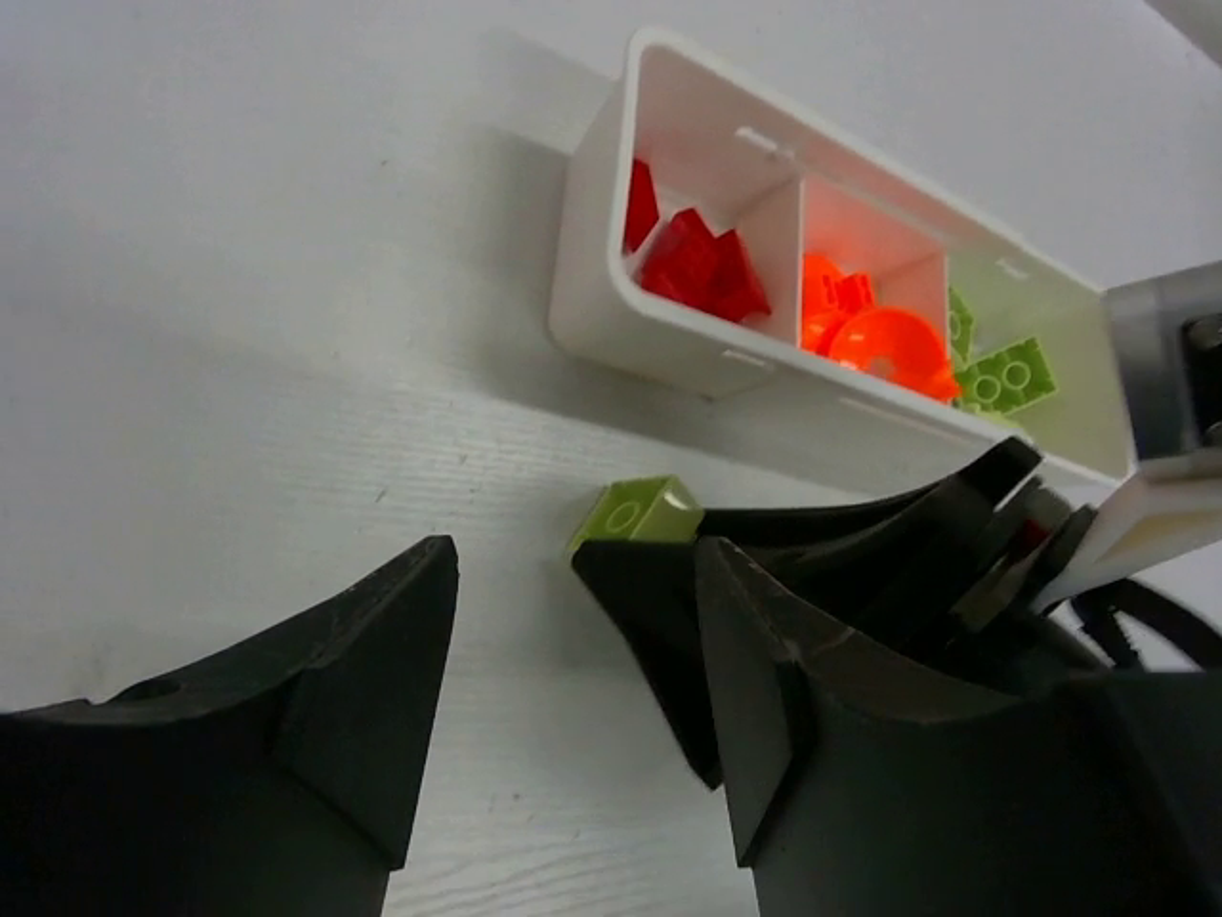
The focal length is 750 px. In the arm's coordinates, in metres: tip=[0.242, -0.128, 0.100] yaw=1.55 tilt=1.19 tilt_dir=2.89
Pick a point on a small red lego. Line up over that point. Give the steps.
Small red lego: at (642, 199)
Spot straight below the gripper: (441, 587)
Gap right in the image ≈ 0.058 m
Gap up in the image ≈ 0.139 m
Image right, in the arm's axes = (cos(yaw), sin(yaw)) = (cos(1.55), sin(1.55)) = (0.021, 1.000)
Image up, in the arm's axes = (-sin(yaw), cos(yaw)) = (-1.000, 0.021)
Move = gap right × image right + gap up × image up = 0.058 × (0.021, 1.000) + 0.139 × (-1.000, 0.021) = (-0.138, 0.061) m
Goal = tip + move = (0.242, -0.128) + (-0.138, 0.061) = (0.104, -0.067) m
Distance to move = √((-0.138)² + 0.061²) = 0.151 m
Already lined up (within 0.02 m)? 0.151 ≥ 0.02, so no
